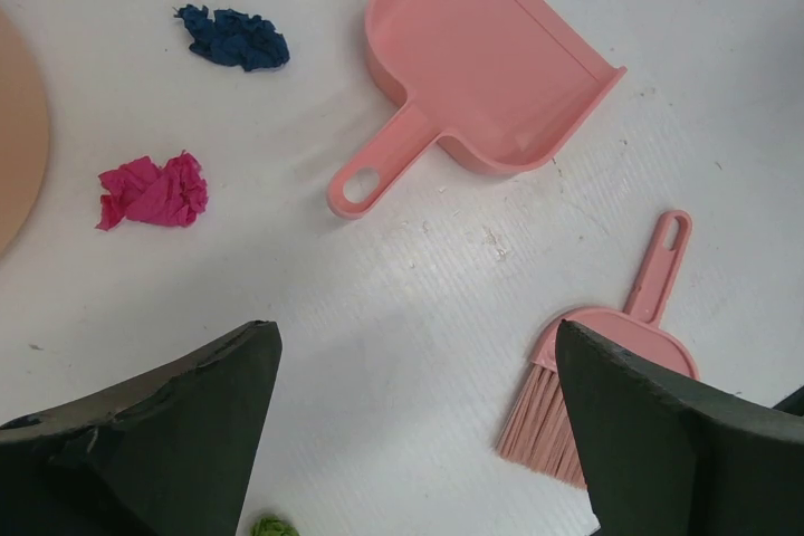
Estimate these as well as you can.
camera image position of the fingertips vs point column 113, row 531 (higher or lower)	higher
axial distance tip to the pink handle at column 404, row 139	152 mm
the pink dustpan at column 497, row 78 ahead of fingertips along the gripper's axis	215 mm
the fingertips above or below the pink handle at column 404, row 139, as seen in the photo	below
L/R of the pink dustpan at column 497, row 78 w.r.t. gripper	right
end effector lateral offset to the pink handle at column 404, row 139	left: 8 mm
